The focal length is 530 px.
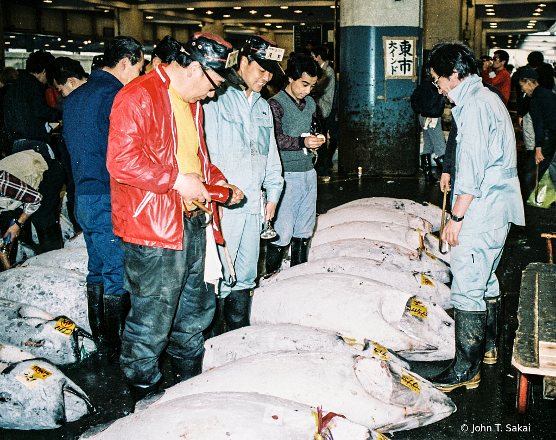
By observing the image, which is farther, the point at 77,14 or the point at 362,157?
the point at 77,14

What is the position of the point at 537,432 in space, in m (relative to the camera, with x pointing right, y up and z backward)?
(1.26, -1.03, -2.55)

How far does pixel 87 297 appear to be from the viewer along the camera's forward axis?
3.37m

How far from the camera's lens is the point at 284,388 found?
215 centimetres

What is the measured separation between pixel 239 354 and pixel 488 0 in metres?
20.8

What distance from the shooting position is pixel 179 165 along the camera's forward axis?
2.32 m

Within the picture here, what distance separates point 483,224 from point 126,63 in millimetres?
2232

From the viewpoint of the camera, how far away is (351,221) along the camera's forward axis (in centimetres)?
469

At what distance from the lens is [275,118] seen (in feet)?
12.4

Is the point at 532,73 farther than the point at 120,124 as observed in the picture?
Yes

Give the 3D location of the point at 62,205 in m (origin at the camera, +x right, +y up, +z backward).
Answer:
(-2.47, 0.16, -6.03)

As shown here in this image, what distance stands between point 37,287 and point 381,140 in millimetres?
6600

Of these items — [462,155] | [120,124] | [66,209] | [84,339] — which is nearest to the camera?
[120,124]

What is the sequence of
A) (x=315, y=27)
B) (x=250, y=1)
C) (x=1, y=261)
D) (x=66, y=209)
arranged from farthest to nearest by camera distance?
(x=250, y=1), (x=315, y=27), (x=66, y=209), (x=1, y=261)

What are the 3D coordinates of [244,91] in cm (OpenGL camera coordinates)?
(-19, 72, -294)

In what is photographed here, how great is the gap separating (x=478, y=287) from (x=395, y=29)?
6780mm

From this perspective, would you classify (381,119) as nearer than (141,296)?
No

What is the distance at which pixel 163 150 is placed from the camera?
223 centimetres

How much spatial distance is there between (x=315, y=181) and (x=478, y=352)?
1749mm

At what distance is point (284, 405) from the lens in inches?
74.9

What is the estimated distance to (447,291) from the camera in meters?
3.62

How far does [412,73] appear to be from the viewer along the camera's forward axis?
8633 millimetres

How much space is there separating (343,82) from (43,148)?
5.28 meters
